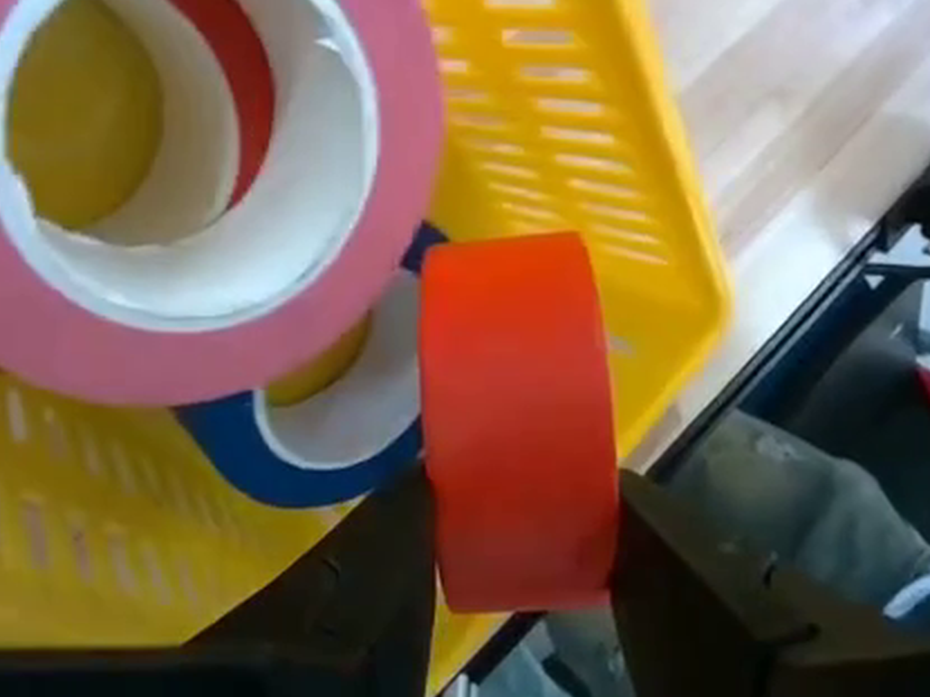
Query: Sweeping across the picture rightward, which of the red tape roll at (521,449) or the pink tape roll at (146,317) gets touched first?
Result: The pink tape roll.
Query: If a robot asked for the item further left, in the camera's view, chose wrongly, which did it take, the pink tape roll at (146,317) or the red tape roll at (521,449)?
Result: The red tape roll.
Query: Using a camera frame where z increases straight out from the lens, is the z value of the pink tape roll at (146,317) larger than that of the blue roll at (305,453)?
Result: No.
Query: Is it correct to say that the red tape roll at (521,449) sits nearer to the camera than the blue roll at (305,453)?
Result: Yes.
Query: If you covered the left half of this photo with your hand, would most of the blue roll at (305,453) still be visible?
Result: No.
